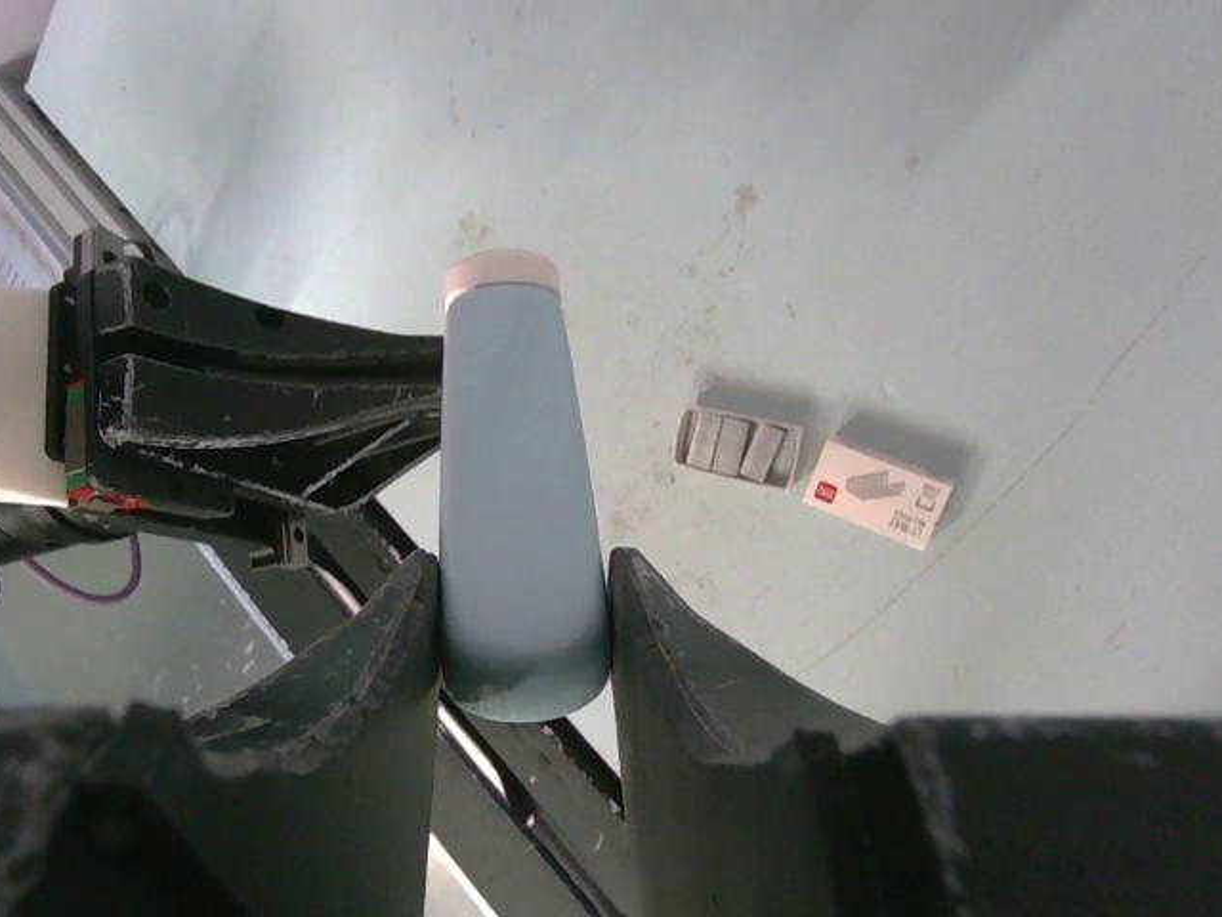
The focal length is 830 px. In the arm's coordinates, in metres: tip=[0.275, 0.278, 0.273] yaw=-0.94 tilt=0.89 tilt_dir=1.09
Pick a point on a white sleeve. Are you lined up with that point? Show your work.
White sleeve: at (884, 480)
Going straight down, the gripper lands at: (810, 438)
Gap right in the picture ≈ 0.033 m
Gap up in the picture ≈ -0.016 m
Picture right, in the arm's axes = (cos(yaw), sin(yaw)) = (cos(-0.94), sin(-0.94)) = (0.590, -0.808)
Picture up, in the arm's axes = (-sin(yaw), cos(yaw)) = (0.808, 0.590)
Move = gap right × picture right + gap up × picture up = 0.033 × (0.590, -0.808) + (-0.016) × (0.808, 0.590) = (0.007, -0.036) m
Target = tip + move = (0.275, 0.278) + (0.007, -0.036) = (0.282, 0.242) m
Length of the move = √(0.007² + (-0.036)²) = 0.037 m
Lined up (within 0.02 m)? 0.037 ≥ 0.02, so no
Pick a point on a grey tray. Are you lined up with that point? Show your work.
Grey tray: at (741, 440)
Going straight down, the gripper lands at: (810, 438)
Gap right in the picture ≈ -0.029 m
Gap up in the picture ≈ -0.001 m
Picture right, in the arm's axes = (cos(yaw), sin(yaw)) = (cos(-0.94), sin(-0.94)) = (0.590, -0.808)
Picture up, in the arm's axes = (-sin(yaw), cos(yaw)) = (0.808, 0.590)
Move = gap right × picture right + gap up × picture up = -0.029 × (0.590, -0.808) + (-0.001) × (0.808, 0.590) = (-0.018, 0.023) m
Target = tip + move = (0.275, 0.278) + (-0.018, 0.023) = (0.257, 0.301) m
Length of the move = √((-0.018)² + 0.023²) = 0.029 m
Lined up (within 0.02 m)? 0.029 ≥ 0.02, so no
